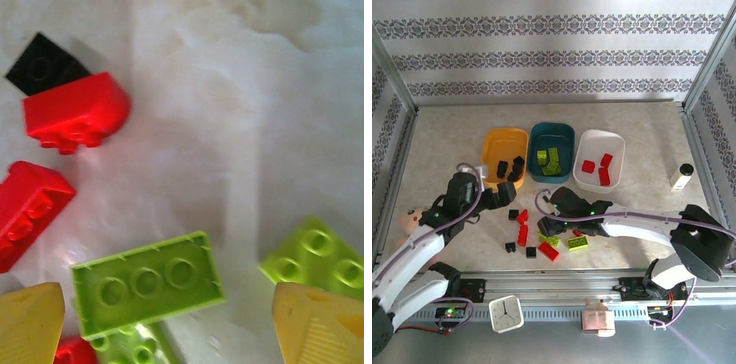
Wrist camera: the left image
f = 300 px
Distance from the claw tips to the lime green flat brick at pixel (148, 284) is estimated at 4.3 cm.
